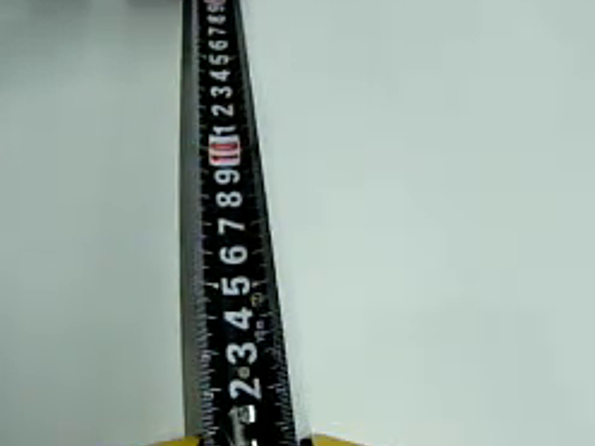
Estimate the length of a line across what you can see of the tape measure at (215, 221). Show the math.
Physical size: about 2.6 cm
Edge pixels: (185, 226), (268, 215)
Size in the image = sqrt((268 - 185)^2 + (226 - 215)^2) = 84 px
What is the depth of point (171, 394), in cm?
13.6
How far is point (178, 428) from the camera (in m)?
0.130
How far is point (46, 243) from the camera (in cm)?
16.1
